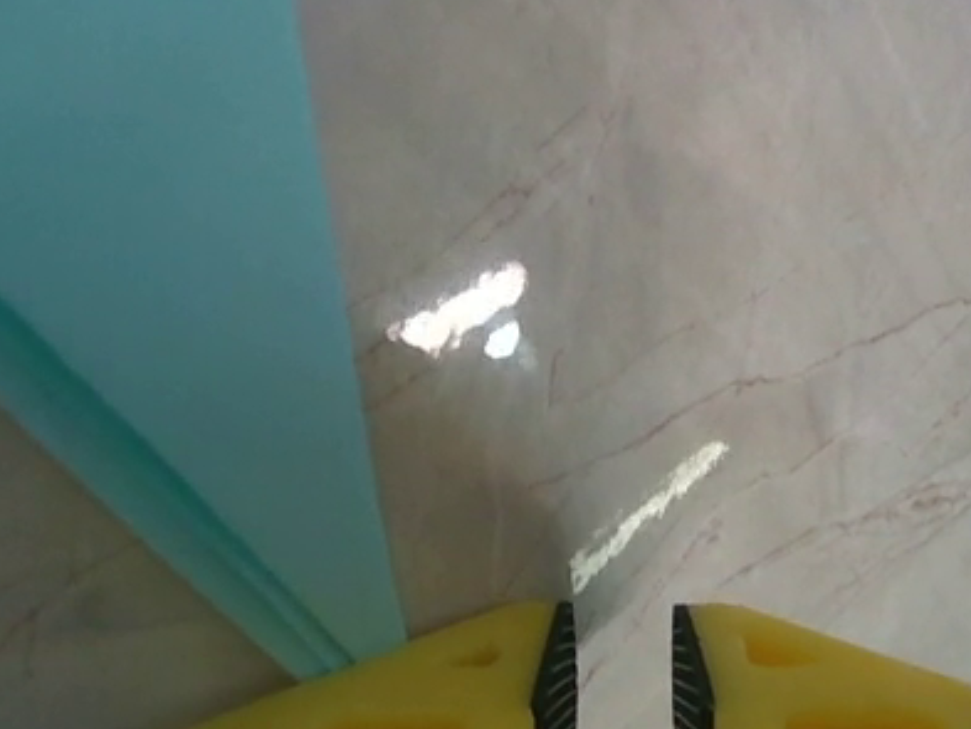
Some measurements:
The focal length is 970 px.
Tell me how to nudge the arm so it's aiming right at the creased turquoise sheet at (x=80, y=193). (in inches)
1.3 inches left / 2.0 inches up

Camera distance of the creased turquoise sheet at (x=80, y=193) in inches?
2.3 inches

